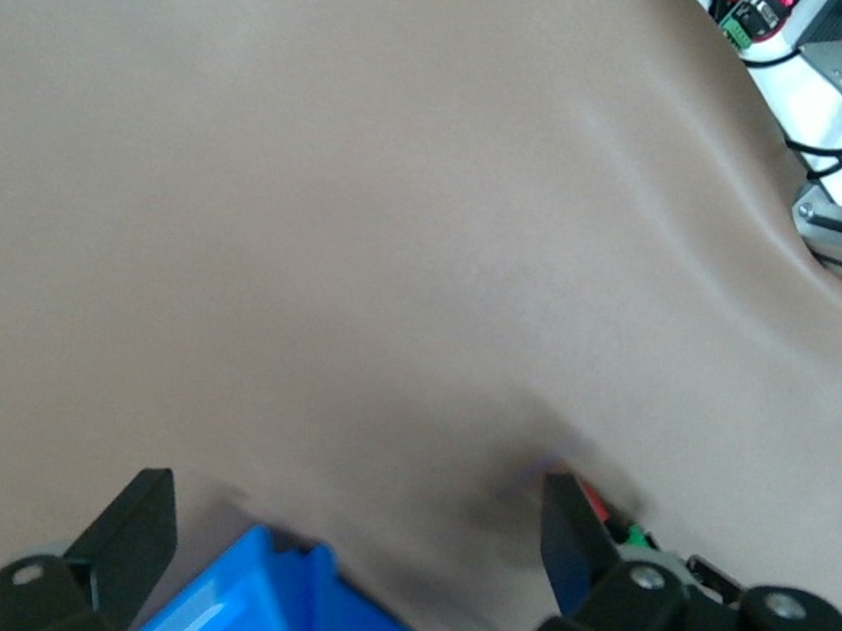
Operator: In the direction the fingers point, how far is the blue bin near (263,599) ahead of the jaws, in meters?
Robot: 0.245
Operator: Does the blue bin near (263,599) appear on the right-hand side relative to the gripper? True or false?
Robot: false
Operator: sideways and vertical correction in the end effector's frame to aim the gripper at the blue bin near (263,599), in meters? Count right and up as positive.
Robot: -0.083, -0.182
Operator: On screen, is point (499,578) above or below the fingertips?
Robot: below
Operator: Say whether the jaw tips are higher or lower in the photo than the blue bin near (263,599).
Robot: higher
